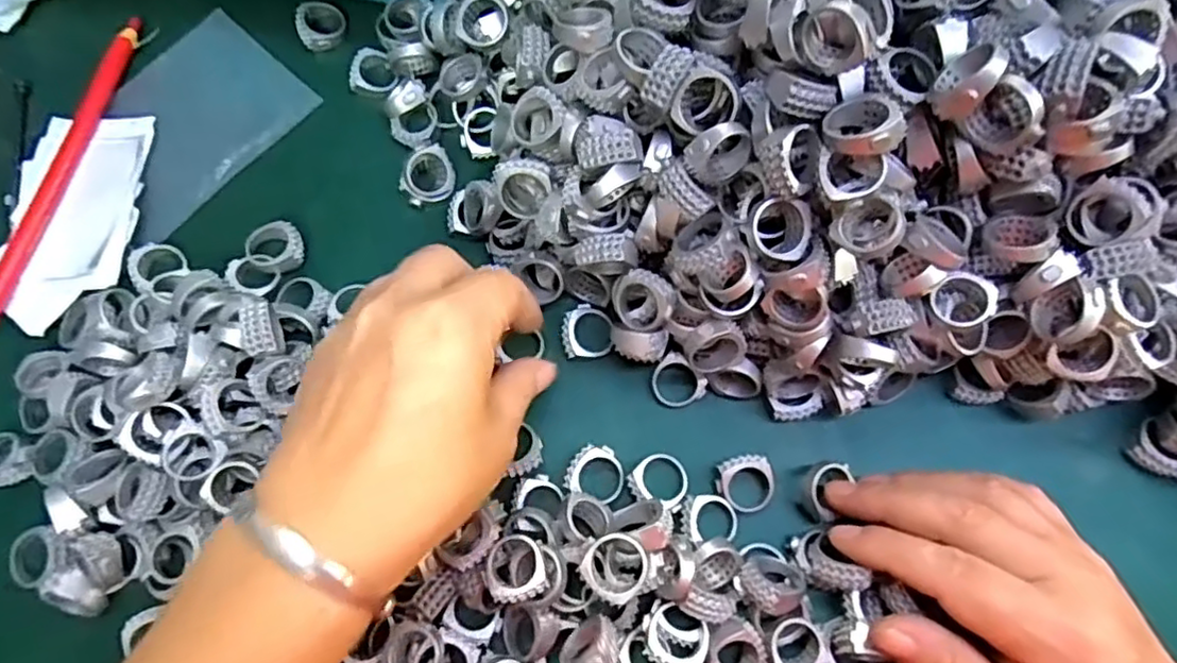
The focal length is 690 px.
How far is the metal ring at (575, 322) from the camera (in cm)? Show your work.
Edge pixels: (586, 303), (586, 358)
Real size ≈ 2.4 cm
Size in pixels = 358 - 303 = 55 px
Depth = focal length × real size / size in pixels = 690 × 2.4 / 55 = 30.1 cm
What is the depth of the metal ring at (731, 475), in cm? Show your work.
Edge pixels: (714, 482), (775, 482)
Real size ≈ 2.5 cm
Size in pixels = 775 - 714 = 61 px
Depth = focal length × real size / size in pixels = 690 × 2.5 / 61 = 28.3 cm
